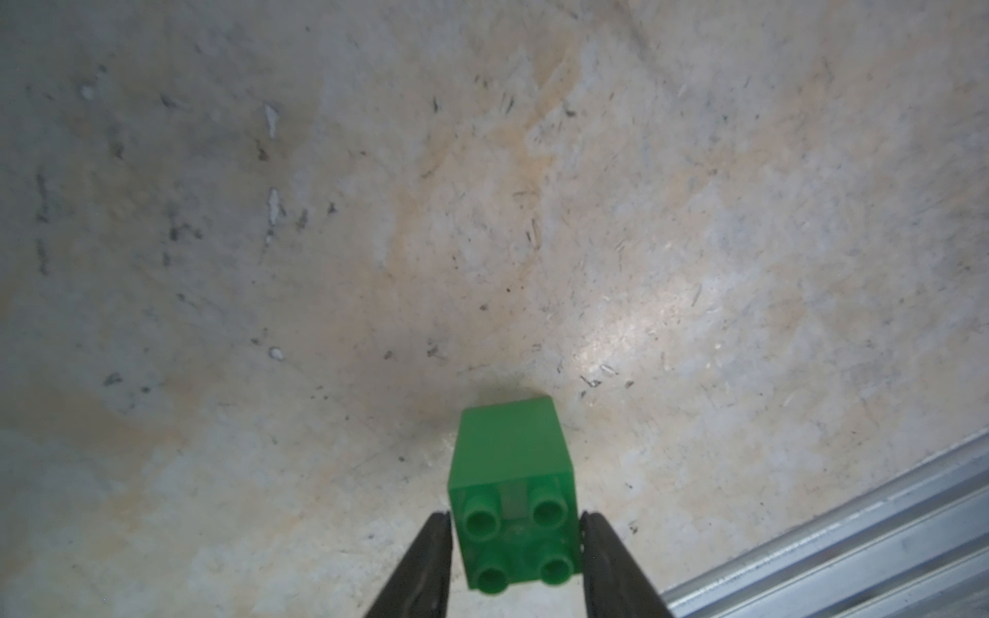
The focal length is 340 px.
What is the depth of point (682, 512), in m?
0.129
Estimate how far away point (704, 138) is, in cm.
9.8
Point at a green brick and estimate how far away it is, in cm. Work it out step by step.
Location: (513, 494)
Endpoints: (451, 506), (574, 486)
Size in pixels = √((574 - 451)² + (506 - 486)²) = 125 px
Physical size ≈ 3.0 cm
Depth = focal length × physical size / size in pixels = 340 × 3.0 / 125 = 8.2 cm
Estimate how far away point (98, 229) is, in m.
0.098
